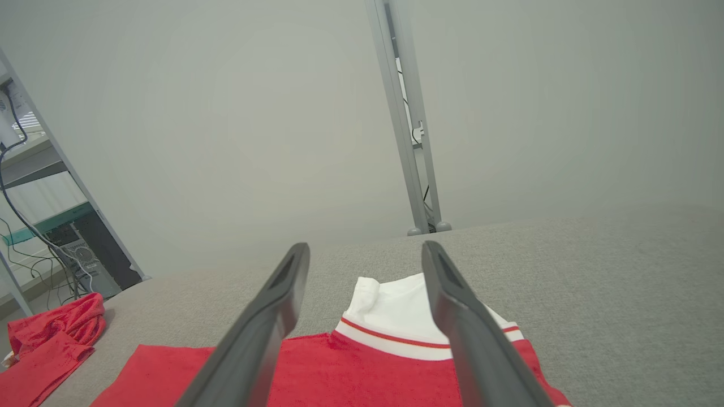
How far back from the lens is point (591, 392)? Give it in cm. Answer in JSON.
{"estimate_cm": 17.2}
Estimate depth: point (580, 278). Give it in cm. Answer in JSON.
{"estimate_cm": 26.6}
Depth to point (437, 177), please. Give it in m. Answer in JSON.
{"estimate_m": 0.696}
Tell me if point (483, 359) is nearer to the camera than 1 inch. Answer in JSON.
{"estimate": false}
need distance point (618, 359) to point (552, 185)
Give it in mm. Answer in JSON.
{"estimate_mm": 547}
